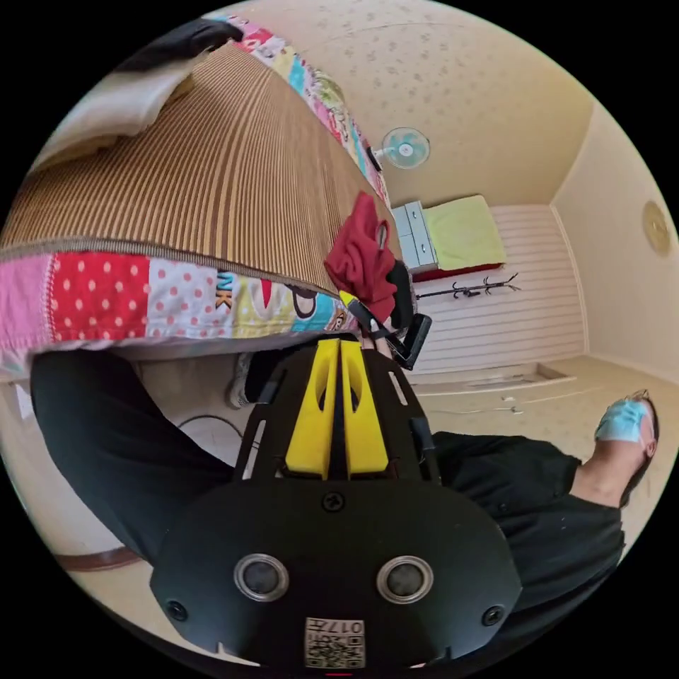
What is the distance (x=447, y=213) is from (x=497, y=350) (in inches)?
78.97

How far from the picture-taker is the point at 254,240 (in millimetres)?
261

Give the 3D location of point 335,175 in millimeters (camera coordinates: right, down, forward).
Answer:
(-31, -628, 570)

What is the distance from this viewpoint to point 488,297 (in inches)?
89.34

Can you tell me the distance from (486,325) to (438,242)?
1.310 metres

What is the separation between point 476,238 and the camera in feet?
6.638

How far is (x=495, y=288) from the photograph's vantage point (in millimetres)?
2197

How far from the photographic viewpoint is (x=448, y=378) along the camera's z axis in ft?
8.784

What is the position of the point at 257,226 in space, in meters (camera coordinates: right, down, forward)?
(-0.138, -0.191, 0.267)

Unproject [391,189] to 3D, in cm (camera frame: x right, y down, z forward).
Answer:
(58.5, -192.7, 196.6)

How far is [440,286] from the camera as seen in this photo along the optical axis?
2574mm

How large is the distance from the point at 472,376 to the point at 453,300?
111.4 cm

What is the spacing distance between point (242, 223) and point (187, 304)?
14.7 centimetres

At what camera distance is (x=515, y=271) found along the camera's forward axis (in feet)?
6.636

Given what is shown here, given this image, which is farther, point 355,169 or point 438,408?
point 438,408

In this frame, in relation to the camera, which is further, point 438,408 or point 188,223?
point 438,408

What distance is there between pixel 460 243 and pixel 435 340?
1.421 metres

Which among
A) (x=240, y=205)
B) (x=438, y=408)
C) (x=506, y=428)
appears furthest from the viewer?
(x=438, y=408)

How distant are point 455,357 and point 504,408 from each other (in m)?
1.522

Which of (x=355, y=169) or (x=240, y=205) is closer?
(x=240, y=205)

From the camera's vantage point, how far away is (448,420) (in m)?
1.307

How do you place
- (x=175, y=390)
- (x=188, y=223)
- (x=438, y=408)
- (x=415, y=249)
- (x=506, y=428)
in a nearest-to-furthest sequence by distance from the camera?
(x=188, y=223) < (x=175, y=390) < (x=506, y=428) < (x=438, y=408) < (x=415, y=249)

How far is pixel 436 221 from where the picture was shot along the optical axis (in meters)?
2.189
